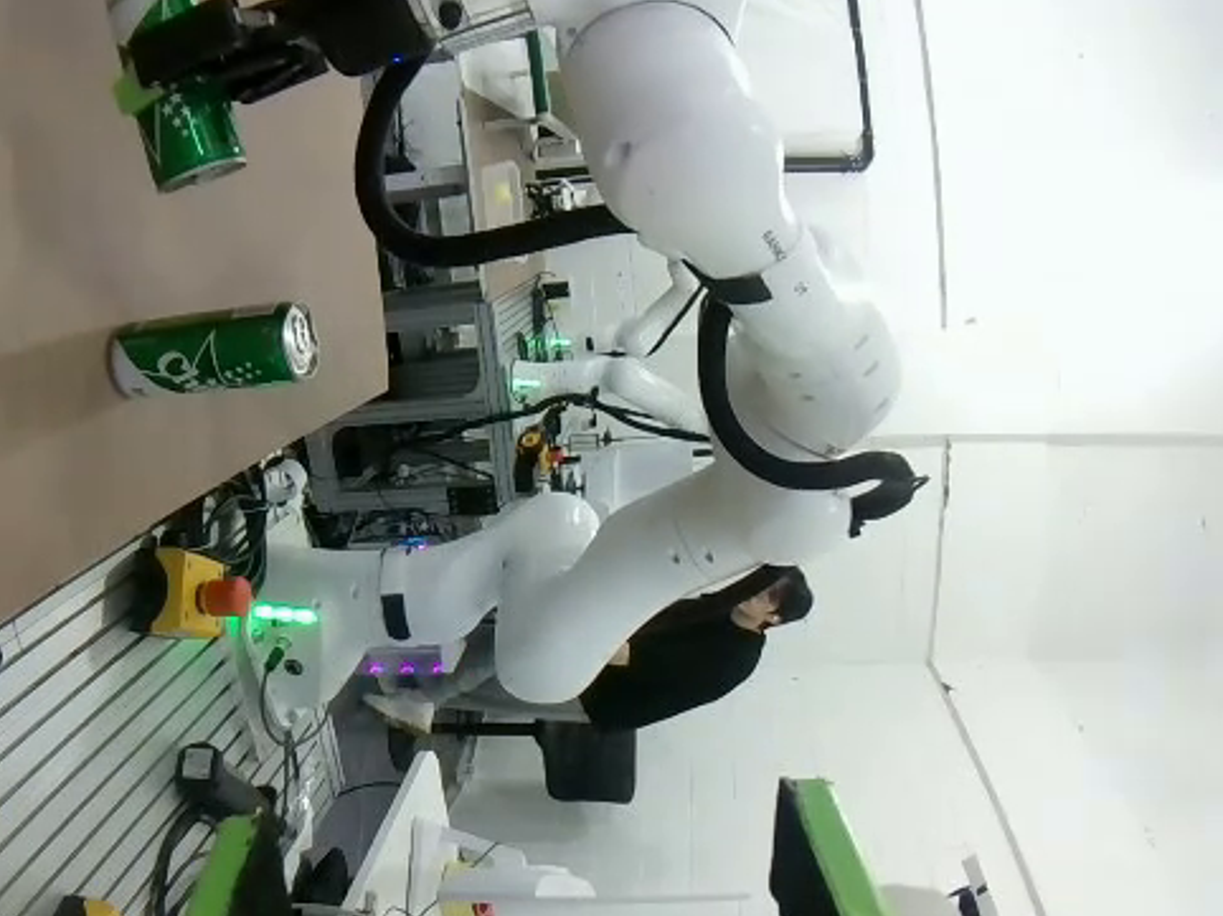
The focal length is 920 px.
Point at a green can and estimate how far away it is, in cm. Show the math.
Pixel: (262, 346)
Edge pixels: (208, 312), (218, 388)
Size in pixels = sqrt((218 - 208)^2 + (388 - 312)^2) = 77 px
Physical size: about 4.9 cm
Depth = focal length * physical size / size in pixels = 920 * 4.9 / 77 = 58.5 cm
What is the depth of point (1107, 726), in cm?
355.4
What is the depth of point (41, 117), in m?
0.474
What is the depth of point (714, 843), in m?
3.501
